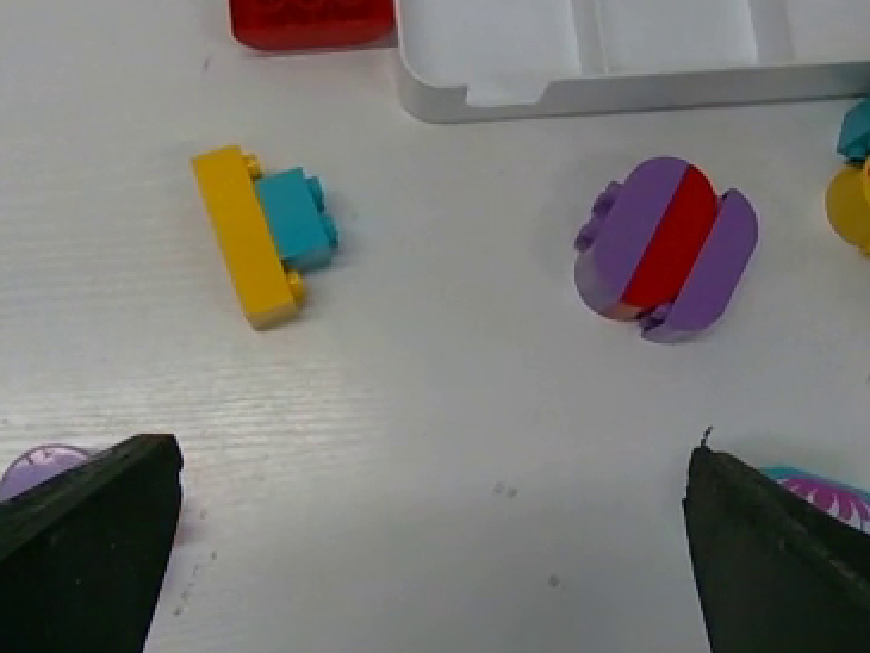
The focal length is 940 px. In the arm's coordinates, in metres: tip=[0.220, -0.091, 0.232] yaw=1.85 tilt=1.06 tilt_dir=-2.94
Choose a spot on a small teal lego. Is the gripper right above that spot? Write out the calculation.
Small teal lego: at (291, 201)
Where the gripper would land: (373, 495)
Offset right in the image ≈ -0.034 m
Offset up in the image ≈ 0.106 m
Image right, in the arm's axes = (cos(yaw), sin(yaw)) = (cos(1.85), sin(1.85)) = (-0.276, 0.961)
Image up, in the arm's axes = (-sin(yaw), cos(yaw)) = (-0.961, -0.276)
Move = offset right × image right + offset up × image up = -0.034 × (-0.276, 0.961) + 0.106 × (-0.961, -0.276) = (-0.092, -0.062) m
Goal = tip + move = (0.220, -0.091) + (-0.092, -0.062) = (0.128, -0.153) m
Distance to move = √((-0.092)² + (-0.062)²) = 0.111 m
Lined up (within 0.02 m)? 0.111 ≥ 0.02, so no
